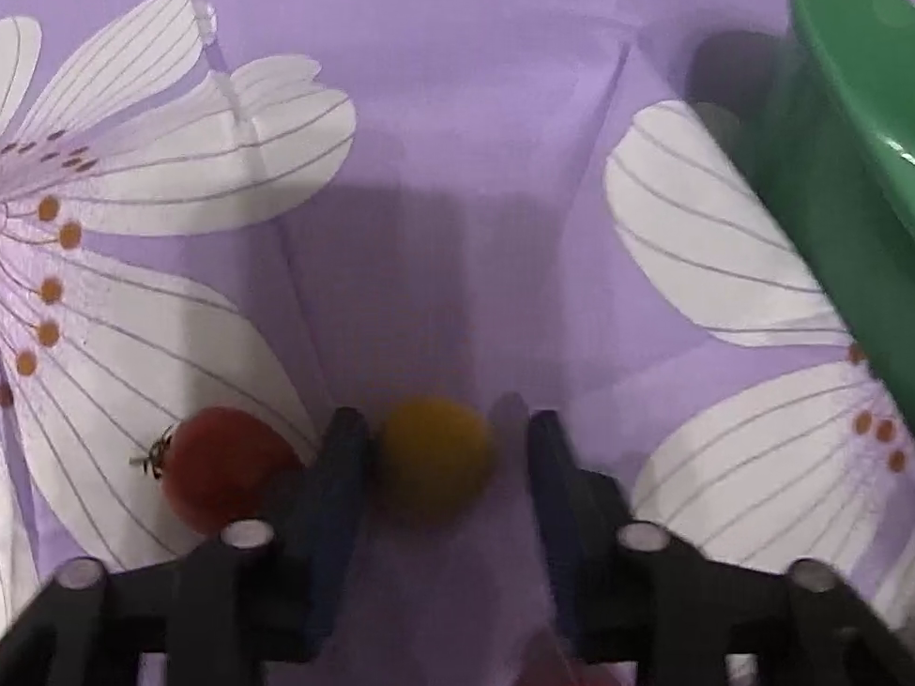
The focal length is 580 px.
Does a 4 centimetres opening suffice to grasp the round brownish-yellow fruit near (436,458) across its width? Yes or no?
Yes
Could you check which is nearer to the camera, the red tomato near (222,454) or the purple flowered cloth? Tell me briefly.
The red tomato sits closer.
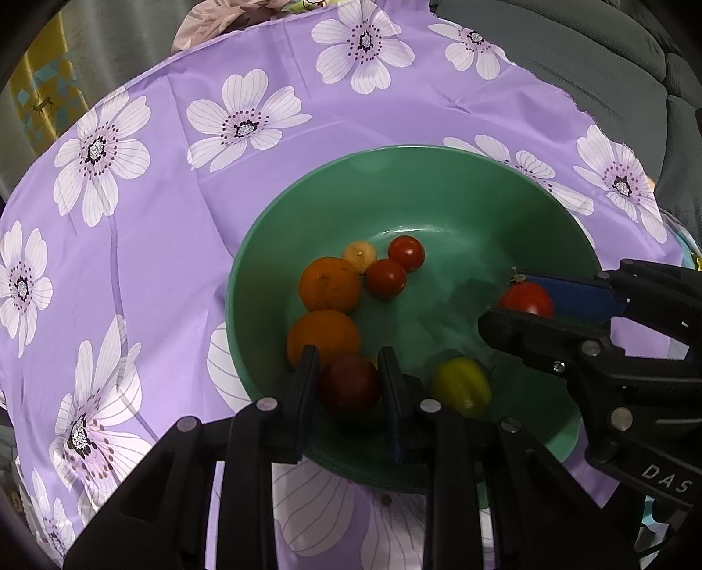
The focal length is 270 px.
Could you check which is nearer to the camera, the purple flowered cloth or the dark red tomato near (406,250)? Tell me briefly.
The dark red tomato sits closer.
